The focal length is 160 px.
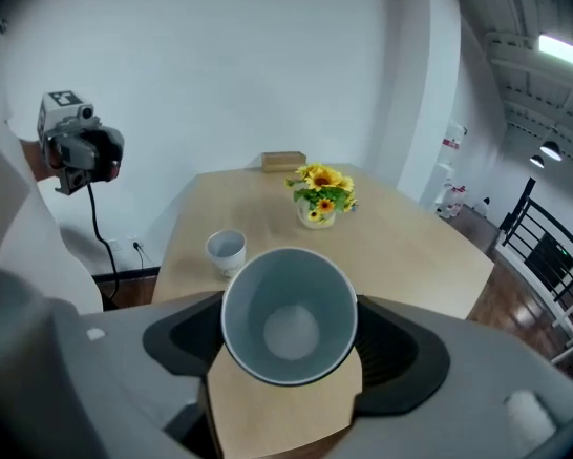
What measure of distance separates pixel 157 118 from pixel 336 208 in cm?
93.8

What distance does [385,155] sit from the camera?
1.018 meters

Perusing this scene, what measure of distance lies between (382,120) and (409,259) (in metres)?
1.081

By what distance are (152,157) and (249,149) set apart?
1.798 feet

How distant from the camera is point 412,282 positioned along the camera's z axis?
1.023ft

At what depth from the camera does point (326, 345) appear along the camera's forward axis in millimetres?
85

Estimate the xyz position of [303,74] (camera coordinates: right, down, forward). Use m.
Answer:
(0.090, -0.821, 0.621)

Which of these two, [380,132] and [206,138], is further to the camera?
[380,132]

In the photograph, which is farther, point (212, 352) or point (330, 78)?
point (330, 78)

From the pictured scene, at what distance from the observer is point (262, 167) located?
82.1 centimetres

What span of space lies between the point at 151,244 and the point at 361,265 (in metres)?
1.335

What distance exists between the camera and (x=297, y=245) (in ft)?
1.327

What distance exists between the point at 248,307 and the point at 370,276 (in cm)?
32.6

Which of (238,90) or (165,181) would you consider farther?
(165,181)

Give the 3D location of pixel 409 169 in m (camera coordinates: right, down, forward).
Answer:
(0.910, -0.430, 0.942)

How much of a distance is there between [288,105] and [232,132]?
338 millimetres

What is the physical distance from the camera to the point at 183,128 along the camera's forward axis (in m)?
0.640

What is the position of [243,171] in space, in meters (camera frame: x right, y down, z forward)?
(-0.236, -0.317, 0.826)

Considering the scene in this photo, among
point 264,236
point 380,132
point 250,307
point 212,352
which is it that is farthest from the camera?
point 380,132

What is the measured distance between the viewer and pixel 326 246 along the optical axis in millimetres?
404

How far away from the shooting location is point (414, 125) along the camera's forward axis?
28.76 inches

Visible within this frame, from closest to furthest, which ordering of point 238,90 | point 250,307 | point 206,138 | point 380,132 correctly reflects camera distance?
point 250,307, point 238,90, point 206,138, point 380,132

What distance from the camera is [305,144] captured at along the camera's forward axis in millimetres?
889
